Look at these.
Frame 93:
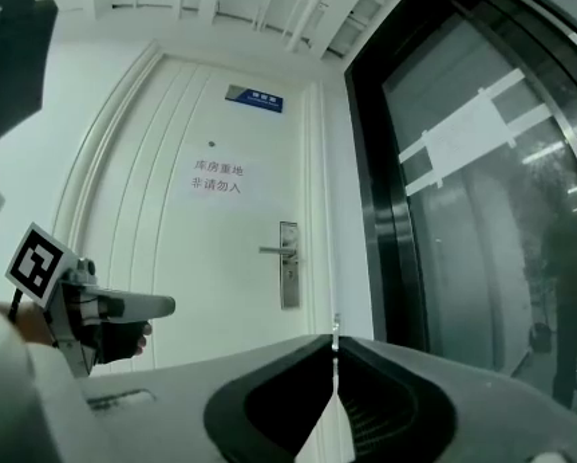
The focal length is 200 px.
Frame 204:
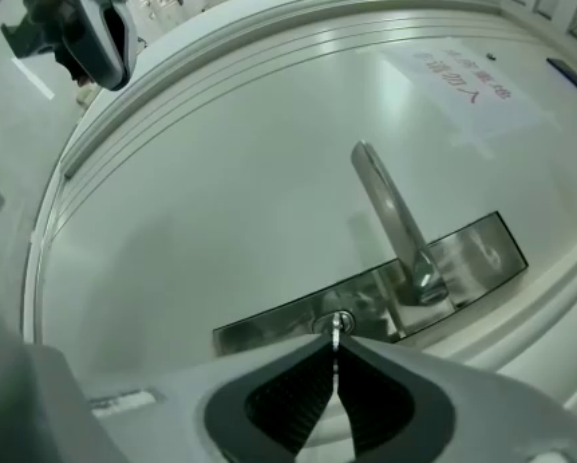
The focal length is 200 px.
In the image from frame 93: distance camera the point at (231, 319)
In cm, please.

65.9

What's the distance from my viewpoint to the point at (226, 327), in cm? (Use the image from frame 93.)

64.8

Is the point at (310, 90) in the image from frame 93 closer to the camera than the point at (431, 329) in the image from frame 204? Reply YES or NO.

NO

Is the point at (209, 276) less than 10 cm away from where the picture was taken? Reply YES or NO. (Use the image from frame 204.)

NO

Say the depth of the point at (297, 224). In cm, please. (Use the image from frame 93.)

81.2

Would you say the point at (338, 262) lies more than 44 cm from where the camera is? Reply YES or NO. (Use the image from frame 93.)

YES

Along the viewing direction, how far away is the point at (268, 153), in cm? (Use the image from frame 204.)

26.9

